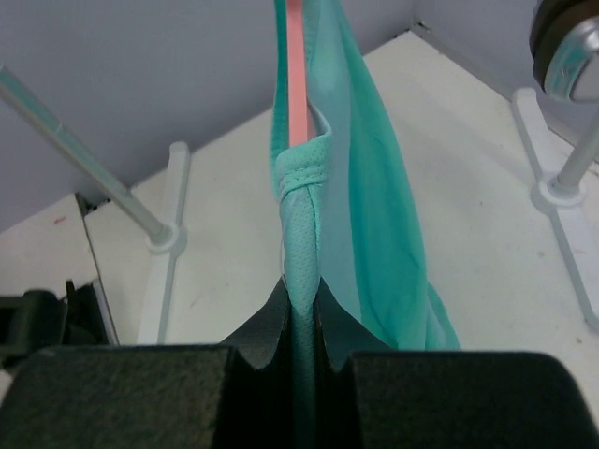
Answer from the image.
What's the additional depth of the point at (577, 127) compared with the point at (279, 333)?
Roughly 0.449 m farther from the camera.

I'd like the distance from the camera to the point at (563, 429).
The camera is 0.030 m from the point at (563, 429).

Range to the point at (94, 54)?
0.514 m or so.

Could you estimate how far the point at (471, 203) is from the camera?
About 0.518 m.

